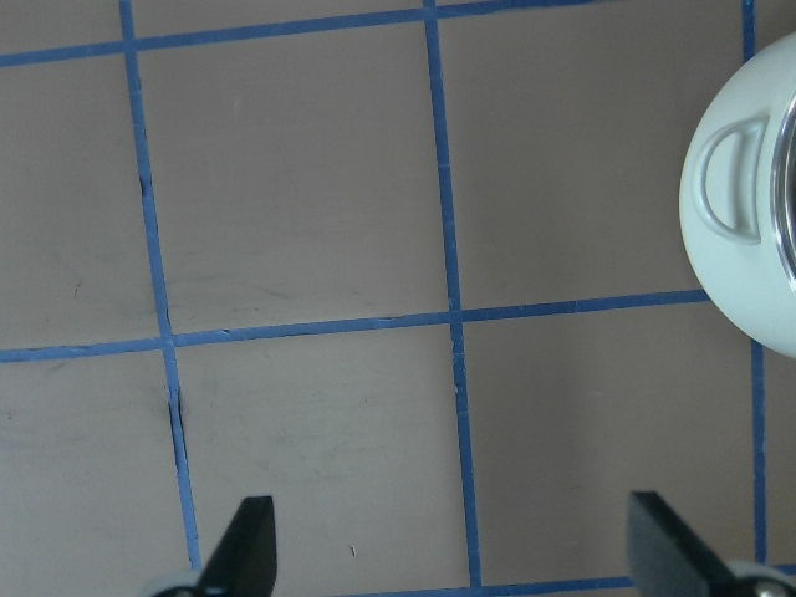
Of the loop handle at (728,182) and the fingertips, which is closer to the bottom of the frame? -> The fingertips
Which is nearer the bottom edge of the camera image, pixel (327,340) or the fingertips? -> The fingertips
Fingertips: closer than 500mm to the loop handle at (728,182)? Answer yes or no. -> Yes
